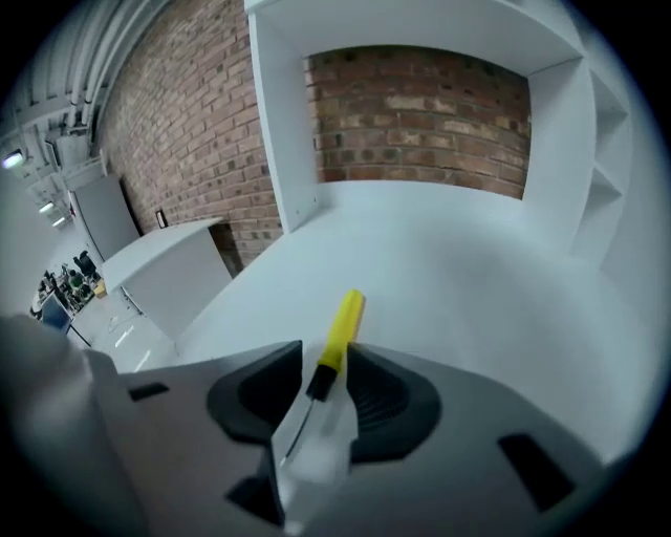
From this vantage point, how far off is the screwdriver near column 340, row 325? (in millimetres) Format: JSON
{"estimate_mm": 131}
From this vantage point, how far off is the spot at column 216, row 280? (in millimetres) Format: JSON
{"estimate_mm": 736}
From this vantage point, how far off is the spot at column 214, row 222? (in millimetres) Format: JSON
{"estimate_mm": 686}
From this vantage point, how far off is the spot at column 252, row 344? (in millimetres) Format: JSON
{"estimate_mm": 135}
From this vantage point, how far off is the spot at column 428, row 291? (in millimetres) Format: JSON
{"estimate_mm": 172}
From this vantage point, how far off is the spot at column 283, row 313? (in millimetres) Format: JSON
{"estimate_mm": 165}
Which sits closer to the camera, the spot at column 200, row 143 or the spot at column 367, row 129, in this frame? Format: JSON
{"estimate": "spot at column 367, row 129"}
